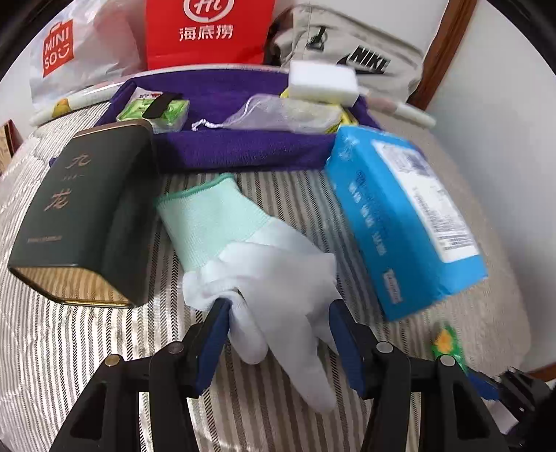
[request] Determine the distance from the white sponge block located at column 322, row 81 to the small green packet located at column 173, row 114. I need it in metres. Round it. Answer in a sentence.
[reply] From the white sponge block located at column 322, row 81 to the small green packet located at column 173, row 114 it is 0.17m.
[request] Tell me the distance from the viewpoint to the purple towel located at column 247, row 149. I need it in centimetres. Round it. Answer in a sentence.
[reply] From where the picture was taken, the purple towel located at column 247, row 149 is about 18cm away.
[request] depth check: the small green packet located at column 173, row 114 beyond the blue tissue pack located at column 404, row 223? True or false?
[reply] true
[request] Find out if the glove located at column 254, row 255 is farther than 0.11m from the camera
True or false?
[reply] true
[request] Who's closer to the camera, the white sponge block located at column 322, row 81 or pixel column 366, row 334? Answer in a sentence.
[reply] Between the white sponge block located at column 322, row 81 and pixel column 366, row 334, the one closer to the camera is pixel column 366, row 334.
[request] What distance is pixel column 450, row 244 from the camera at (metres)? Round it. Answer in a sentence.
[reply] Relative to the camera, pixel column 450, row 244 sits at a depth of 0.12m.
